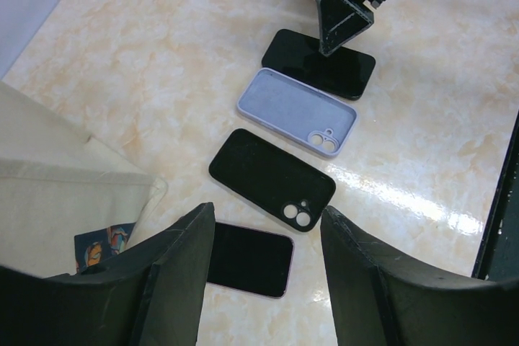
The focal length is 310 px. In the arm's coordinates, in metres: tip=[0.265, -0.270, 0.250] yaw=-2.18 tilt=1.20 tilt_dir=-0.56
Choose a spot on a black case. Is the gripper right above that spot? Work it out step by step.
Black case: pixel (260, 171)
Where the gripper would land: (288, 252)
Offset right in the image ≈ -0.033 m
Offset up in the image ≈ 0.100 m
Image right, in the arm's axes = (cos(yaw), sin(yaw)) = (cos(-2.18), sin(-2.18)) = (-0.572, -0.820)
Image up, in the arm's axes = (-sin(yaw), cos(yaw)) = (0.820, -0.572)
Move = offset right × image right + offset up × image up = -0.033 × (-0.572, -0.820) + 0.100 × (0.820, -0.572) = (0.101, -0.030) m
Target = tip + move = (0.265, -0.270) + (0.101, -0.030) = (0.366, -0.300) m
Length of the move = √(0.101² + (-0.030)²) = 0.105 m
Lined up (within 0.02 m)? 0.105 ≥ 0.02, so no
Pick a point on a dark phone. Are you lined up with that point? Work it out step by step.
Dark phone: pixel (339, 72)
Where the gripper would land: (288, 252)
Offset right in the image ≈ 0.074 m
Offset up in the image ≈ 0.236 m
Image right, in the arm's axes = (cos(yaw), sin(yaw)) = (cos(-2.18), sin(-2.18)) = (-0.572, -0.820)
Image up, in the arm's axes = (-sin(yaw), cos(yaw)) = (0.820, -0.572)
Move = offset right × image right + offset up × image up = 0.074 × (-0.572, -0.820) + 0.236 × (0.820, -0.572) = (0.151, -0.196) m
Target = tip + move = (0.265, -0.270) + (0.151, -0.196) = (0.416, -0.466) m
Length of the move = √(0.151² + (-0.196)²) = 0.247 m
Lined up (within 0.02 m)? 0.247 ≥ 0.02, so no
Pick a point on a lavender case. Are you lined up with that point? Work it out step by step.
Lavender case: pixel (281, 104)
Where the gripper would land: (288, 252)
Offset right in the image ≈ -0.004 m
Offset up in the image ≈ 0.193 m
Image right, in the arm's axes = (cos(yaw), sin(yaw)) = (cos(-2.18), sin(-2.18)) = (-0.572, -0.820)
Image up, in the arm's axes = (-sin(yaw), cos(yaw)) = (0.820, -0.572)
Move = offset right × image right + offset up × image up = -0.004 × (-0.572, -0.820) + 0.193 × (0.820, -0.572) = (0.161, -0.107) m
Target = tip + move = (0.265, -0.270) + (0.161, -0.107) = (0.426, -0.377) m
Length of the move = √(0.161² + (-0.107)²) = 0.193 m
Lined up (within 0.02 m)? 0.193 ≥ 0.02, so no
